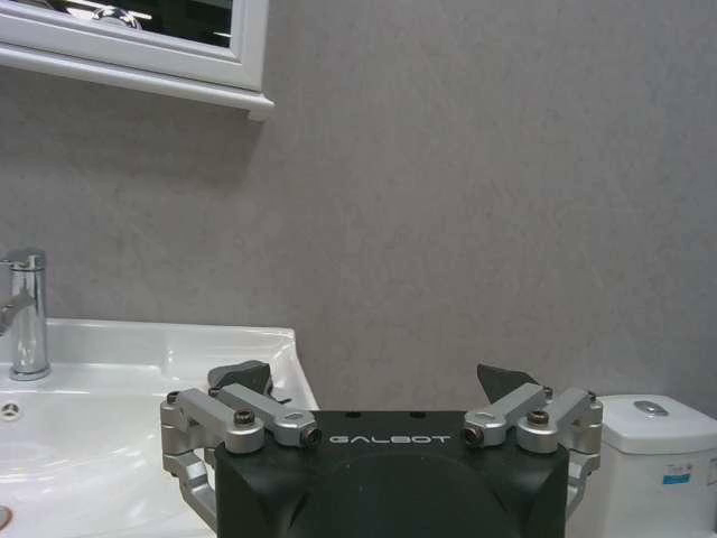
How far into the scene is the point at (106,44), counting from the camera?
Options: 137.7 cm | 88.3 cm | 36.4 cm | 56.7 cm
56.7 cm
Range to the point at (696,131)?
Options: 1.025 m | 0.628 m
1.025 m
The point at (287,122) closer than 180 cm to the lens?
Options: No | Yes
Yes
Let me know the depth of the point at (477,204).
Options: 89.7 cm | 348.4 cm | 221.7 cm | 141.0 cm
89.7 cm
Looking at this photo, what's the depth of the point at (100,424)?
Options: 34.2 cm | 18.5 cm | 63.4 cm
63.4 cm
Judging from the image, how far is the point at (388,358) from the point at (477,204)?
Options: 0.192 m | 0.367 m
0.367 m
